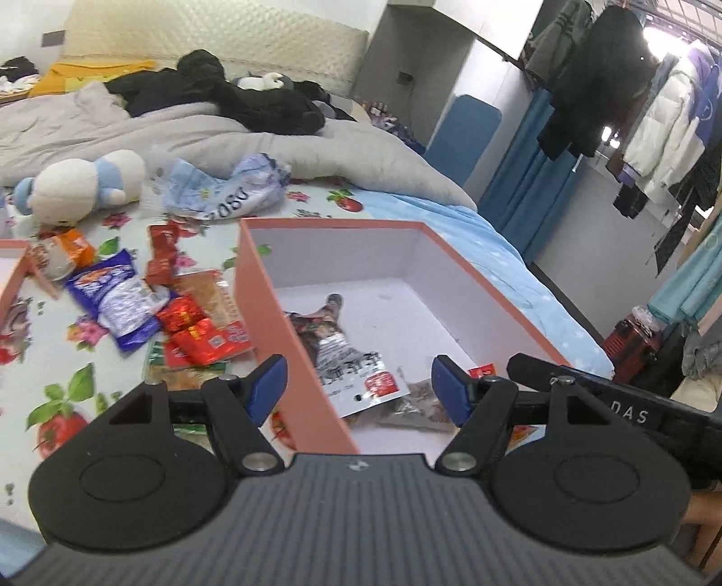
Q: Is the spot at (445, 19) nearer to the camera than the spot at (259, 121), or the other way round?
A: the spot at (259, 121)
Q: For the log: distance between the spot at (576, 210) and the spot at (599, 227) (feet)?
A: 0.7ft
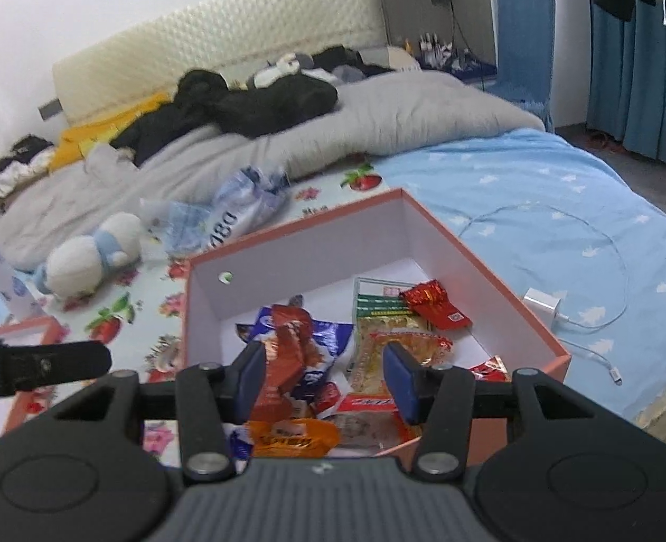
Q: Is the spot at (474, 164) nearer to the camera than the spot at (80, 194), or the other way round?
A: the spot at (474, 164)
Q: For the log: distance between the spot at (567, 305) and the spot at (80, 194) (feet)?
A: 4.0ft
